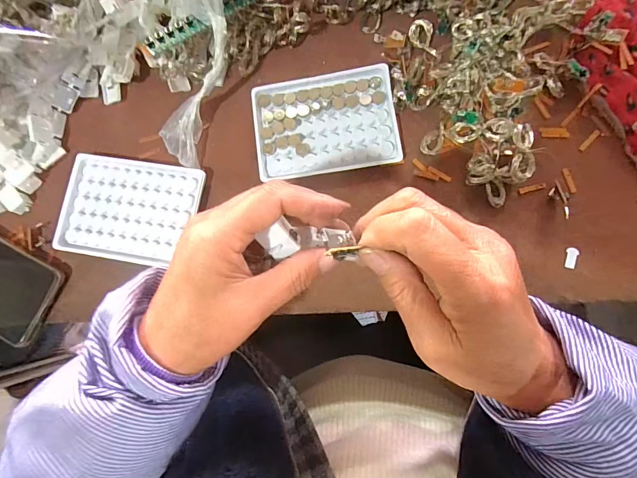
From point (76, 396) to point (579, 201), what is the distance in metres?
0.386

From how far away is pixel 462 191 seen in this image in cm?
31.4

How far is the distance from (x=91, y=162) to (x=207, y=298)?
0.827 ft

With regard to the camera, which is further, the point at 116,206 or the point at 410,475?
the point at 116,206

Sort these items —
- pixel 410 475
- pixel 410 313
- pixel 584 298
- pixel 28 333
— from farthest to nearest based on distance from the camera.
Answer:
pixel 28 333 > pixel 584 298 > pixel 410 475 > pixel 410 313

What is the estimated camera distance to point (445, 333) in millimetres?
183

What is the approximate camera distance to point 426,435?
29.4cm

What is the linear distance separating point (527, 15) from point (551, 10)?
20 mm

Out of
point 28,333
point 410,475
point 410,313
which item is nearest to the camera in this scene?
point 410,313

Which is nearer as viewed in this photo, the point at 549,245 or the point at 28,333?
the point at 549,245

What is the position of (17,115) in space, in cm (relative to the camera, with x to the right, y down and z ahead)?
(-29.7, -12.1, 35.3)

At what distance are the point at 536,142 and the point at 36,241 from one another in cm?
47.4

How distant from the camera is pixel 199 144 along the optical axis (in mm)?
349

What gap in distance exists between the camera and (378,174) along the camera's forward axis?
32.6 centimetres

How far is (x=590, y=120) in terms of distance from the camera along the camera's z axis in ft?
1.017

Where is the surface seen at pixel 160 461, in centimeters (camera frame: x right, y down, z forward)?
(-9.6, 13.5, 21.8)

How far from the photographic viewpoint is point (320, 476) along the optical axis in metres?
0.237

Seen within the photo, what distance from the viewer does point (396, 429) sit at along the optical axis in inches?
11.83

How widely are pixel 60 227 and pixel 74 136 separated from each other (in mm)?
99

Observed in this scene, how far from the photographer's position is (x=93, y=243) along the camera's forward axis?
0.341 meters

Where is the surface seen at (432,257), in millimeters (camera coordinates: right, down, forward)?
(51, 8, 162)

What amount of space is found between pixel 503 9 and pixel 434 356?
1.047 ft

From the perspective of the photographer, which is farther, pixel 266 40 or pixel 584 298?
pixel 266 40
